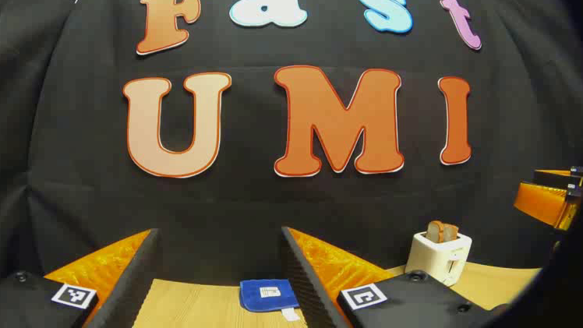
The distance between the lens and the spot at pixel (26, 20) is 31cm.
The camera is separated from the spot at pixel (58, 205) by 51cm.
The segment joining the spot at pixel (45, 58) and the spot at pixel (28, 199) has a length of 56cm.
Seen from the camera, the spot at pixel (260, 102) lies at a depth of 64cm.
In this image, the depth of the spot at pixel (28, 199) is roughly 45cm.
